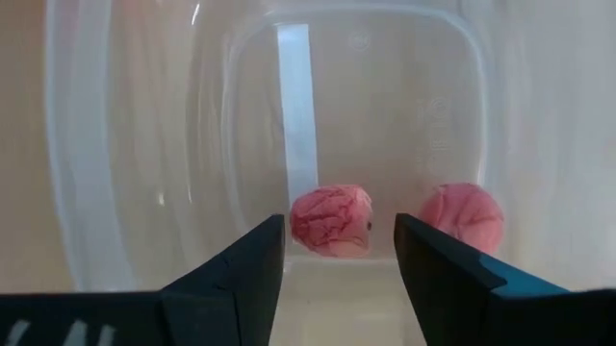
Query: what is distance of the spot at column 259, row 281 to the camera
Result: 7.4 centimetres
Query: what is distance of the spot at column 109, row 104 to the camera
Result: 12.9 centimetres
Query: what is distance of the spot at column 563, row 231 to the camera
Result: 13.1 centimetres
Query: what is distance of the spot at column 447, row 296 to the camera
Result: 7.2 centimetres
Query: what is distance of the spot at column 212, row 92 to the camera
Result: 12.8 centimetres
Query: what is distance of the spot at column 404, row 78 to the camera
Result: 12.7 centimetres
